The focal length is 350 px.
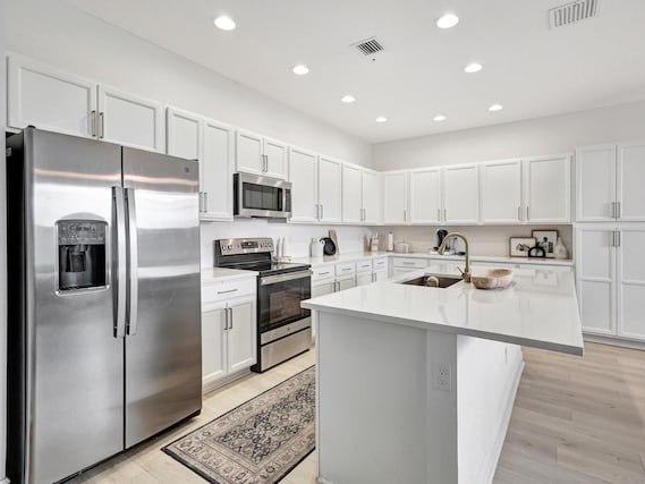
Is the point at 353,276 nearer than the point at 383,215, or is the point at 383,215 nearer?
the point at 353,276

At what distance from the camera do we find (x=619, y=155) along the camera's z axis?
12.2ft

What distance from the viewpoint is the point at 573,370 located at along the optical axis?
3.14 m

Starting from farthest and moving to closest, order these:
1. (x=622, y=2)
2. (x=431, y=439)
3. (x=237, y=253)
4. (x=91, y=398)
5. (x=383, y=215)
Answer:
(x=383, y=215) → (x=237, y=253) → (x=622, y=2) → (x=91, y=398) → (x=431, y=439)

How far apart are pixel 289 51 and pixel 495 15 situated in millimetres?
1608

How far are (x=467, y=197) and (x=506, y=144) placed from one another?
936mm

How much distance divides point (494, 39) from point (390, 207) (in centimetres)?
306

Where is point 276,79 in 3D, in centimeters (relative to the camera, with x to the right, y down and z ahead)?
(-47, -166, 354)

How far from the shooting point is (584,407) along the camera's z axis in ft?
8.14

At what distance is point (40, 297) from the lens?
167 centimetres

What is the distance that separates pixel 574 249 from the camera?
403 cm

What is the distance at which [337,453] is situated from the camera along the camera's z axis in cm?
170

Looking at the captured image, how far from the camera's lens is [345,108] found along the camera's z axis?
4353 mm

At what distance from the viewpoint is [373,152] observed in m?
6.14

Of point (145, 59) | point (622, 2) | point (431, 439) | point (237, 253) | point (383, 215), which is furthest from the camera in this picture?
point (383, 215)

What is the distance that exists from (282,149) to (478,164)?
9.13 ft

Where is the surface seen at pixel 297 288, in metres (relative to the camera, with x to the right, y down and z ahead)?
(-0.25, 0.47, 3.49)

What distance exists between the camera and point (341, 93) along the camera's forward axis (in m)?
3.87

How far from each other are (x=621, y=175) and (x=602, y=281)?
3.93ft

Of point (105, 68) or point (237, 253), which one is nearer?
point (105, 68)

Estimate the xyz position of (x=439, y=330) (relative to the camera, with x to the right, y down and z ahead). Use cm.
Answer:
(47, 35, 137)

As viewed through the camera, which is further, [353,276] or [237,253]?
[353,276]

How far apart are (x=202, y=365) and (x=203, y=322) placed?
306mm
